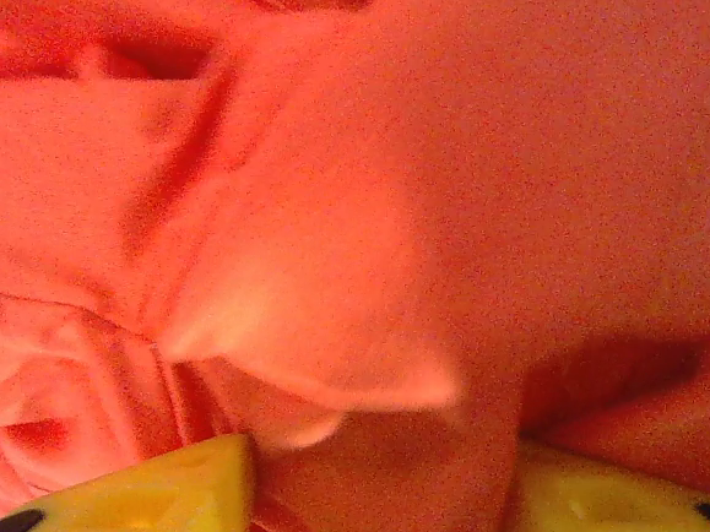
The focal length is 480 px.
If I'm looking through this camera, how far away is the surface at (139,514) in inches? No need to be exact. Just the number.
3
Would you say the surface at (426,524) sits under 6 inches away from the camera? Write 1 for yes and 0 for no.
1
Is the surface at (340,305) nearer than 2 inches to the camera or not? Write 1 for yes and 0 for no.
0
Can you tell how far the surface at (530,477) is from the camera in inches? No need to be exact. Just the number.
3
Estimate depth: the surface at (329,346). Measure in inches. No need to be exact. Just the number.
3
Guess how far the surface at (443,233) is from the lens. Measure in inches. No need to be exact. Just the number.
3
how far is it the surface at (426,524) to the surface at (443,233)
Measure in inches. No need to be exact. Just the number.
2
